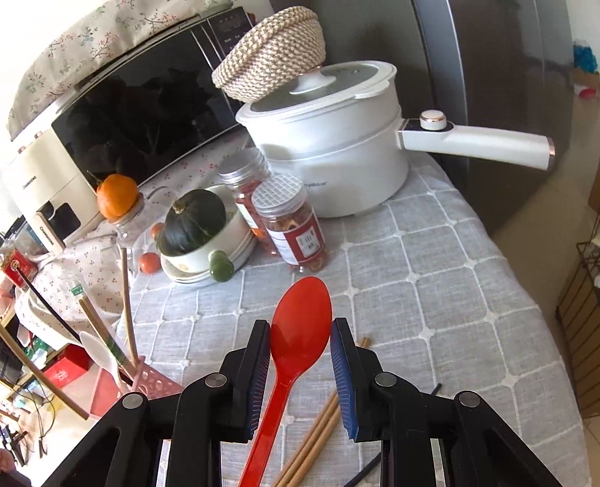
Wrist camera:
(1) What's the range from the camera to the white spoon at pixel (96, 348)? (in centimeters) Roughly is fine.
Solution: Around 21cm.
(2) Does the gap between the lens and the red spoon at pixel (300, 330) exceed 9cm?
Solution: Yes.
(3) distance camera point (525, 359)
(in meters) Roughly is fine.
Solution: Around 0.18m.
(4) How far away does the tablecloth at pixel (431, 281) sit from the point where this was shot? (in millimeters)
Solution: Around 282mm.
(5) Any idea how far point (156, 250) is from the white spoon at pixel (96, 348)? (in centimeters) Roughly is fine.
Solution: Around 31cm.
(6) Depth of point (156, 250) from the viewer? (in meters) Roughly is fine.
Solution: Around 0.49m.
